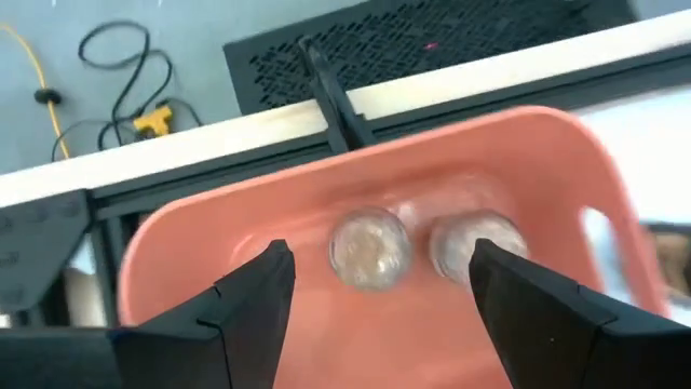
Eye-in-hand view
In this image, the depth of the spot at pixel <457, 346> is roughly 0.209 m.
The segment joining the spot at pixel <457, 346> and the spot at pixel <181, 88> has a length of 1.165 m.
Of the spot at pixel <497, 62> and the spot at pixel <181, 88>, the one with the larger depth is the spot at pixel <181, 88>.
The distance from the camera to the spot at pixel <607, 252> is 0.211 m.
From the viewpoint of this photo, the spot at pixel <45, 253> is 0.202 m away.
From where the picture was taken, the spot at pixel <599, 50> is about 0.212 m away.
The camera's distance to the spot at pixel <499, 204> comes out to 0.209 m.
